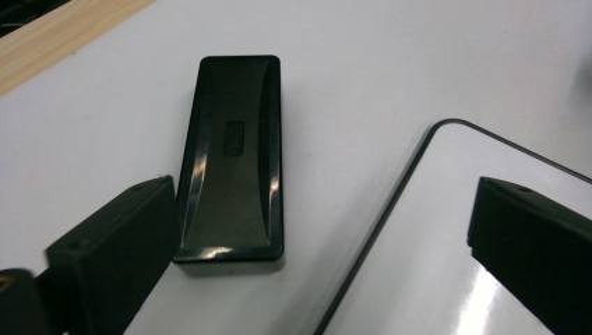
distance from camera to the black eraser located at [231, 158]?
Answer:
It's 14.9 cm away.
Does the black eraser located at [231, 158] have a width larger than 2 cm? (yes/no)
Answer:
yes
